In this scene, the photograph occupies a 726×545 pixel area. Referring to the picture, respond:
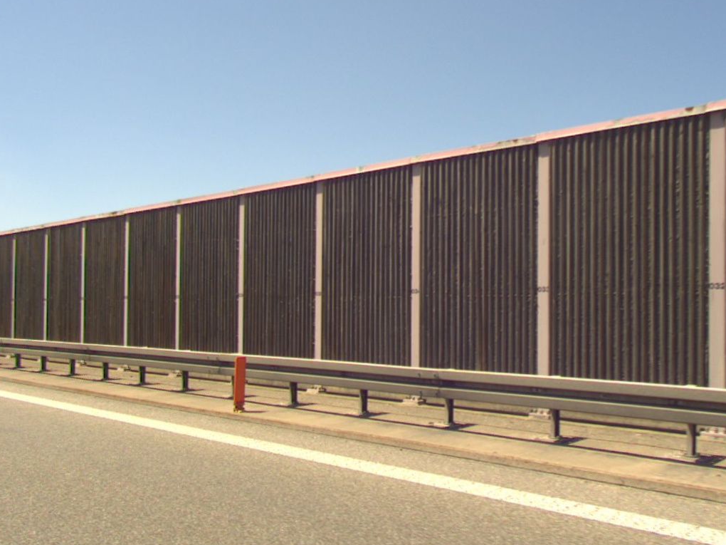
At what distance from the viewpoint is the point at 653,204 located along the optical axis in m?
7.46

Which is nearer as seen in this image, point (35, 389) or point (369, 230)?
point (369, 230)

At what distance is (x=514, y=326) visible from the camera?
8704 millimetres

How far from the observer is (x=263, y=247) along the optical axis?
1212 centimetres

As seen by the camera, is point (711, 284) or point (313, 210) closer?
point (711, 284)

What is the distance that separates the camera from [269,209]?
475 inches

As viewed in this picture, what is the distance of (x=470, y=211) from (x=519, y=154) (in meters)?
0.96

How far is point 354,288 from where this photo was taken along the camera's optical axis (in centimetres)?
1058

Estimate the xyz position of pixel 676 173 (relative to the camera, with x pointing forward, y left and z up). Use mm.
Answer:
(7293, -3296, 1012)

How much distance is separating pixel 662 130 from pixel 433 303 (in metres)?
3.58

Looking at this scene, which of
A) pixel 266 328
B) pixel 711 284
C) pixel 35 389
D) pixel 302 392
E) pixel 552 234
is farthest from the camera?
pixel 35 389

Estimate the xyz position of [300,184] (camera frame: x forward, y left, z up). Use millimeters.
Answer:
(11446, 978, 1363)

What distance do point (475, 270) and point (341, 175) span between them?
2851 mm

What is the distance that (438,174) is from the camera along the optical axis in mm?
9561

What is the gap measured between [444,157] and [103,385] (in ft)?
24.0

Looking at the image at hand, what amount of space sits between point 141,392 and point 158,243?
12.5 feet

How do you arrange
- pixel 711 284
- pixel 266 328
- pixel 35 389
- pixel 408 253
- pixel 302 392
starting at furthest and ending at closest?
pixel 35 389 > pixel 266 328 > pixel 302 392 > pixel 408 253 > pixel 711 284

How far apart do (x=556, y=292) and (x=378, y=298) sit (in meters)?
2.86

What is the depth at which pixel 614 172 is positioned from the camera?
782 cm

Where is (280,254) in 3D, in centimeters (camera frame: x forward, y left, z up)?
(1177, 134, 28)

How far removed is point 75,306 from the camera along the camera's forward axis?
16827 mm

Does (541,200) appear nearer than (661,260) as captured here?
No

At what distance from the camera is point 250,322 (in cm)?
1225
